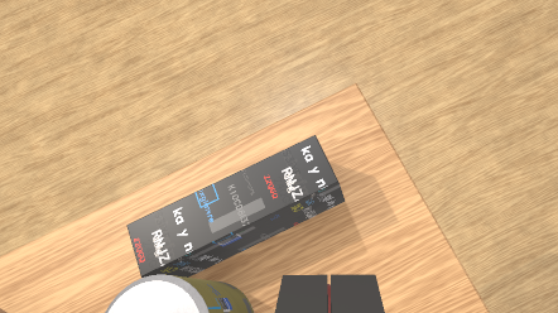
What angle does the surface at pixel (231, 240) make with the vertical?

~1 deg

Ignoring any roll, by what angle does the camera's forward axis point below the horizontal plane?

~68 deg

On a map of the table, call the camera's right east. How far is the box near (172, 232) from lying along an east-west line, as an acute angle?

~23 deg

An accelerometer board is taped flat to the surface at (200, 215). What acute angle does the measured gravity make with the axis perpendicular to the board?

~0 deg

